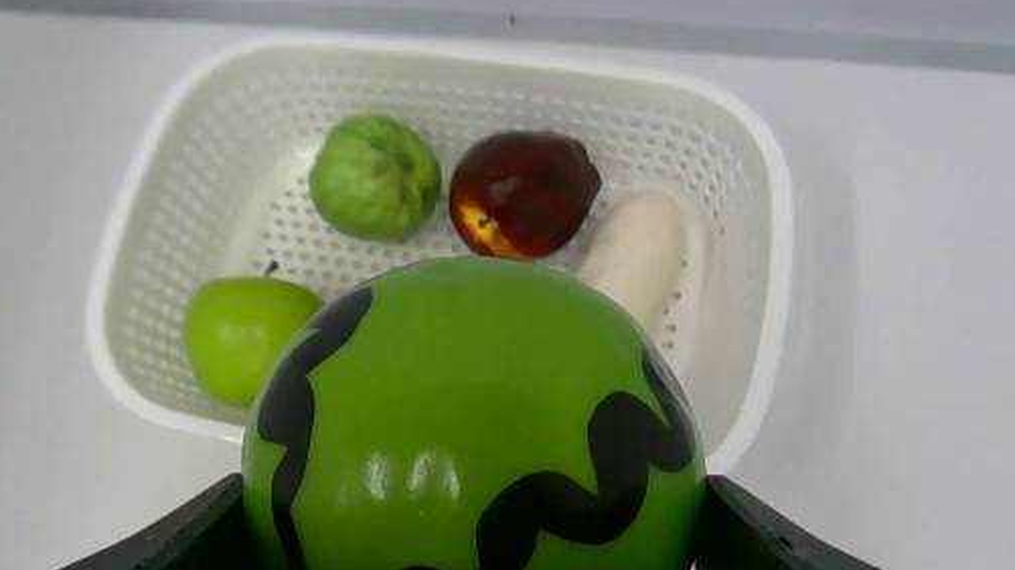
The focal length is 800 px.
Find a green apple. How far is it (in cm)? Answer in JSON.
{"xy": [242, 317], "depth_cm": 41.4}
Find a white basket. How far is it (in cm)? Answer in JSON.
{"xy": [213, 203], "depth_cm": 49.1}
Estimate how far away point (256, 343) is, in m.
0.413
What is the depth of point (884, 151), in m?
0.498
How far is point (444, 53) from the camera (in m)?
0.443
